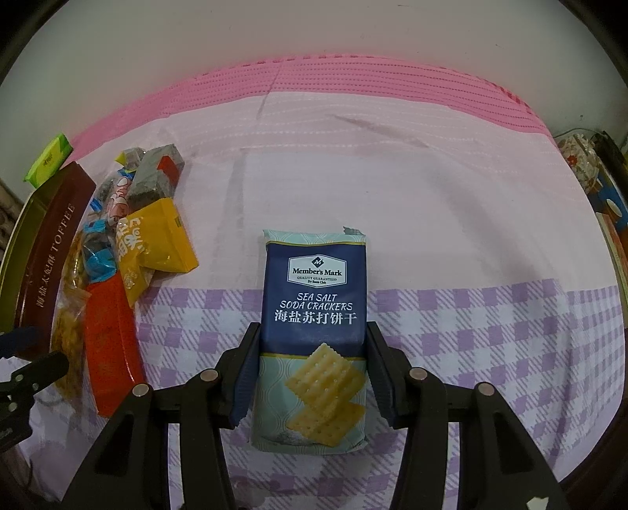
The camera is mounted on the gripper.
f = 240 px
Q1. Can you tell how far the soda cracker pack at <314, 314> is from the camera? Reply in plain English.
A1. Roughly 110 millimetres from the viewpoint.

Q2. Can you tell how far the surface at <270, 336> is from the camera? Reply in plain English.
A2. Roughly 106 millimetres from the viewpoint.

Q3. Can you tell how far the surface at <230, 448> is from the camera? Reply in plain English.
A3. Roughly 99 millimetres from the viewpoint.

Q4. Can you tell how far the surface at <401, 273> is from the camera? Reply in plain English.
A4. Roughly 137 millimetres from the viewpoint.

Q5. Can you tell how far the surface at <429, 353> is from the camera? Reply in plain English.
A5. Roughly 116 millimetres from the viewpoint.

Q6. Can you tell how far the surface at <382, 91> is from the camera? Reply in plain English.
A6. Roughly 237 millimetres from the viewpoint.

